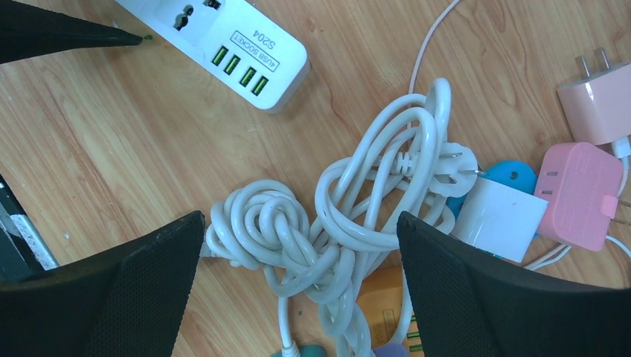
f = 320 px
From the jaws, how far left or right is the white power strip seen at (217, 30) (mm)? A rough figure will do. Answer in a sentence.
=> The off-center distance of the white power strip seen at (217, 30) from the gripper centerline is 54mm to the left.
Question for the scene: gripper goes 200mm ahead in its facing direction — is the white power strip seen at (217, 30) still beyond it? Answer yes or no.
=> No.
how much left or right till im lined up with the white plug seen at (502, 212)
I need it in mm. A rough figure will do. Answer in a sentence.
=> The lateral move that lines the hand up with the white plug seen at (502, 212) is 120mm to the right.
